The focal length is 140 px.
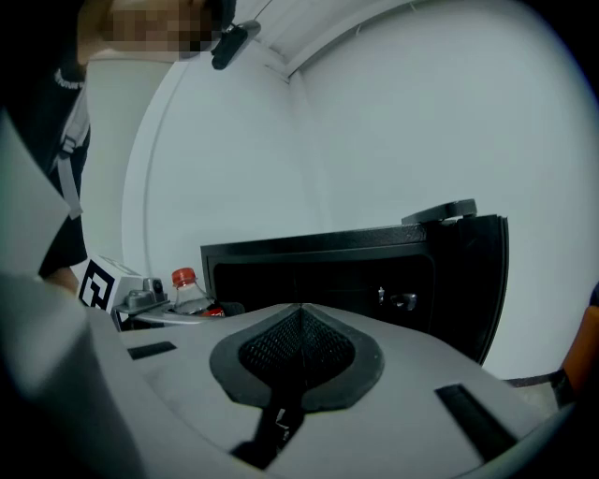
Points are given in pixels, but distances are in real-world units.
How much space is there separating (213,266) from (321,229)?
78.5cm

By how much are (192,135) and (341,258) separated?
84.4 cm

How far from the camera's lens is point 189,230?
0.499 metres

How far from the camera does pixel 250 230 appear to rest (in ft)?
2.286

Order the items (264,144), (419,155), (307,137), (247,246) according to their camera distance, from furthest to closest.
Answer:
(307,137)
(264,144)
(419,155)
(247,246)

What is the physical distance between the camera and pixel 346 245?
14.6cm

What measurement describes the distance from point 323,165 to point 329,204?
0.282m

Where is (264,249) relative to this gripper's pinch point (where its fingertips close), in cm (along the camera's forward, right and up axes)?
(7.7, -4.0, 3.7)

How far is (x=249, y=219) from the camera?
697mm

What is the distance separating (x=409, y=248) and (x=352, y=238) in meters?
0.061

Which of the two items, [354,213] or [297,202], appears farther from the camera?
[297,202]

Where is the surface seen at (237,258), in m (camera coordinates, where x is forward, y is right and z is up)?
(0.200, -0.093, -0.032)

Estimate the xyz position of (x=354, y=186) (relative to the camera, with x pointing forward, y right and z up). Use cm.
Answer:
(77.6, 32.1, 29.8)

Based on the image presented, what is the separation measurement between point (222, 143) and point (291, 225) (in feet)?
2.022

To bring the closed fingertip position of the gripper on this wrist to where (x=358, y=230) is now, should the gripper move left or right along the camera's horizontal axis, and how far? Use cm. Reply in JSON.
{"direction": "right", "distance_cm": 6.9}

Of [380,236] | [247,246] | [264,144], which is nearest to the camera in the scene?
[380,236]

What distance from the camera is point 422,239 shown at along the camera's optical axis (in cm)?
11.6

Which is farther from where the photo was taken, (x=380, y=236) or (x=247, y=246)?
(x=247, y=246)

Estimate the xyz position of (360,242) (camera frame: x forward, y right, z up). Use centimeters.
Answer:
(14.1, 6.4, -0.6)

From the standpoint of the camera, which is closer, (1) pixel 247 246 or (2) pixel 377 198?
(1) pixel 247 246

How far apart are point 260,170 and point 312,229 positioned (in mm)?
509

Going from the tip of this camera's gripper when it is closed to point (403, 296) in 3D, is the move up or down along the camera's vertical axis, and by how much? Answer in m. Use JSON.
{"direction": "down", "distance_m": 0.025}

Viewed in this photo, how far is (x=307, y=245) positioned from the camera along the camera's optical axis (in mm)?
162

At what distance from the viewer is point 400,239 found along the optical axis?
126 mm

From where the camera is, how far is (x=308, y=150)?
3.155ft

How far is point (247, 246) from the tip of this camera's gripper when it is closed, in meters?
0.117

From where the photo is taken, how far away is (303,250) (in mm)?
164
